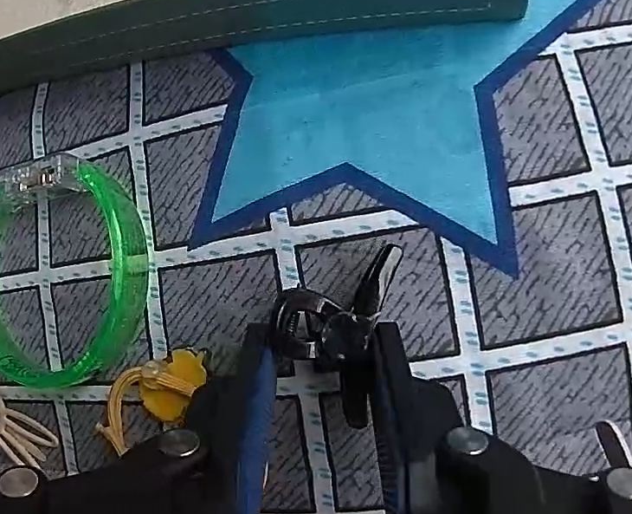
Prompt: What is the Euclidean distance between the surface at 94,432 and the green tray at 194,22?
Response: I get 12.9 cm.

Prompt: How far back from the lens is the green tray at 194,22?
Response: That's 13.6 cm.

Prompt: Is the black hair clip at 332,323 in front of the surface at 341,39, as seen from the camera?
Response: Yes

